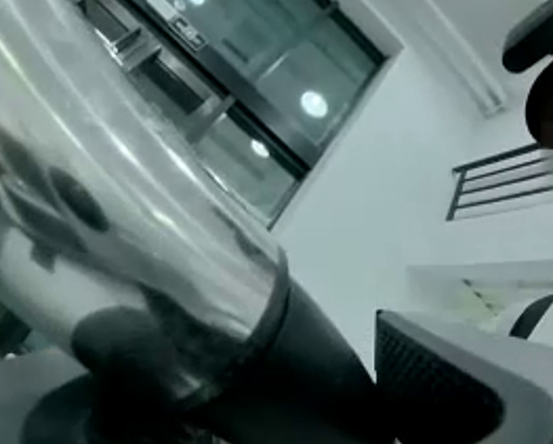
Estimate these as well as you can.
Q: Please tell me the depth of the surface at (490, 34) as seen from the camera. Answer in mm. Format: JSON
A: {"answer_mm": 3146}
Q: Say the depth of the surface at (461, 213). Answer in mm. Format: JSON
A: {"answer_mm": 2959}
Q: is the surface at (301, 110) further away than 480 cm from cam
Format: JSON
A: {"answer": false}
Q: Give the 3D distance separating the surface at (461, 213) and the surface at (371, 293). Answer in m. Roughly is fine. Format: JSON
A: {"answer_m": 1.30}
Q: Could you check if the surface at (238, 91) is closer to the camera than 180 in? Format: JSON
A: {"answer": true}
